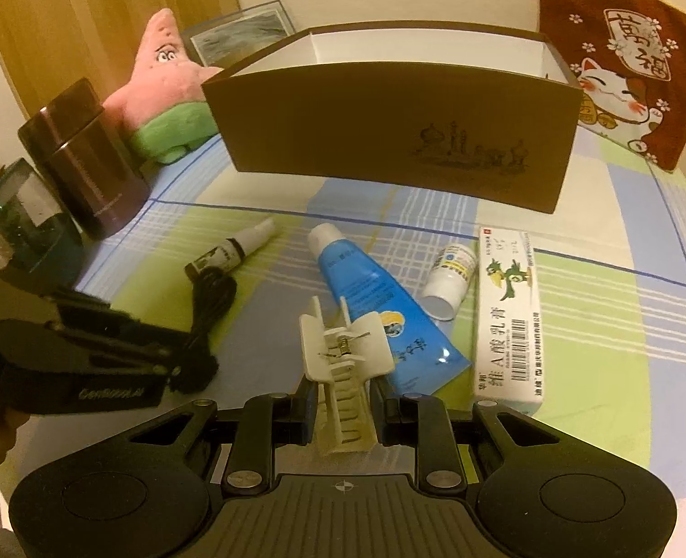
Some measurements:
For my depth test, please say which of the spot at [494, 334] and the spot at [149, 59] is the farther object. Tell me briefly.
Farther: the spot at [149, 59]

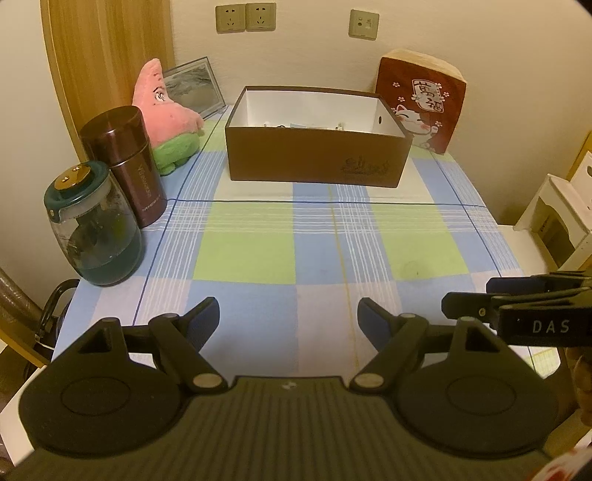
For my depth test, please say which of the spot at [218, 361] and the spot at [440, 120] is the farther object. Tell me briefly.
Farther: the spot at [440, 120]

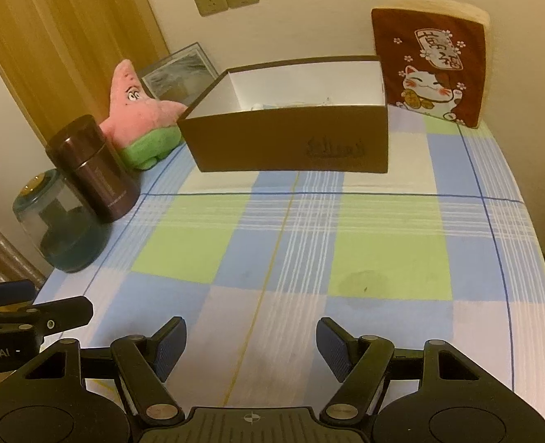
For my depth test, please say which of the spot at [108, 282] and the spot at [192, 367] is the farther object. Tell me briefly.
Farther: the spot at [108, 282]

